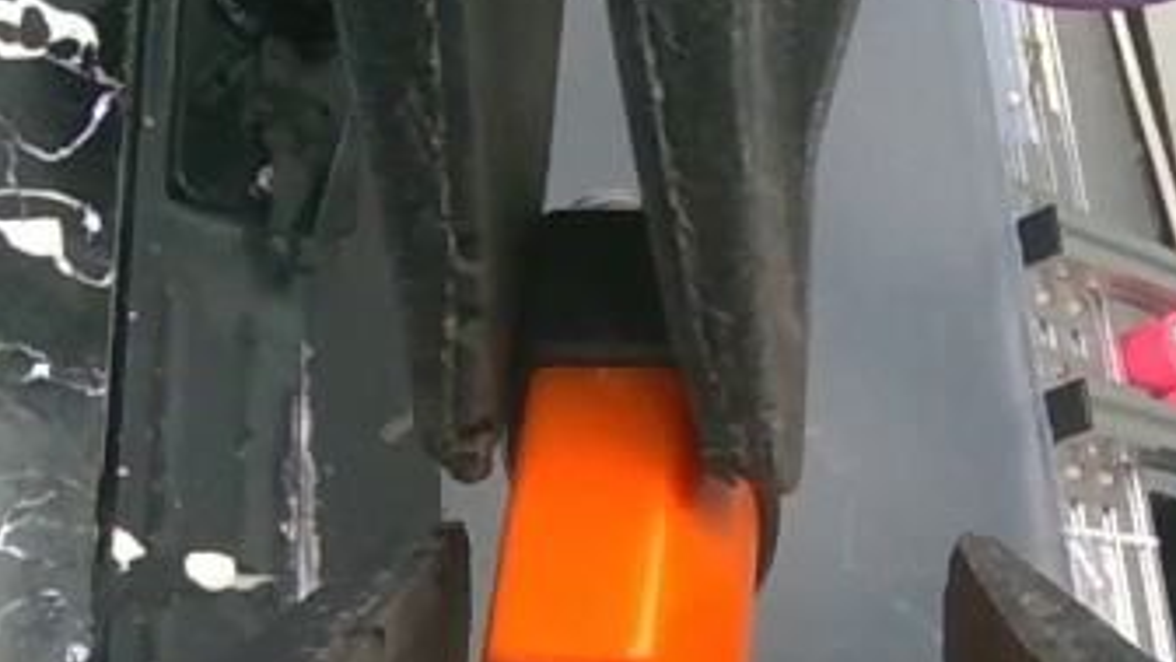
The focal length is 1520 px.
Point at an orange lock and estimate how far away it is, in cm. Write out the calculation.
Location: (631, 534)
Edges: (498, 579), (751, 615)
Apparent span = √((751 − 498)² + (615 − 579)²) = 256 px
Physical span ≈ 2.0 cm
Depth = focal length × physical span / apparent span = 1520 × 2.0 / 256 = 11.9 cm
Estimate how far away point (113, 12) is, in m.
0.53
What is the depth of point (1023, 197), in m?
0.90
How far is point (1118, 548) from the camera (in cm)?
84.4
